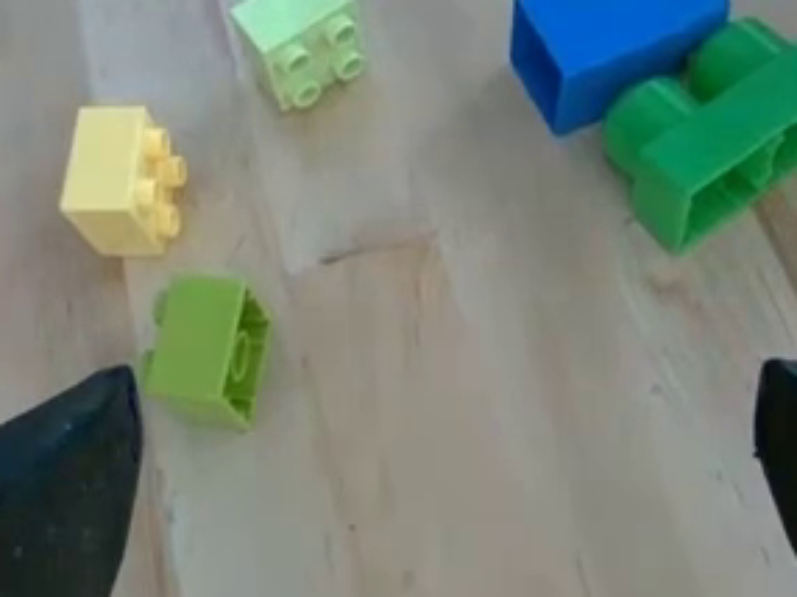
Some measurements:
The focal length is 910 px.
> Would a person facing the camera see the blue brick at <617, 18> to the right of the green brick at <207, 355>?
no
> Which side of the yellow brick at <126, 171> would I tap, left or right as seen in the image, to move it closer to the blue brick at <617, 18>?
left
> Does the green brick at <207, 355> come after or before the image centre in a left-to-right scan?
before
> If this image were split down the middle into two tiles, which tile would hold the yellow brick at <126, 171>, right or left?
left
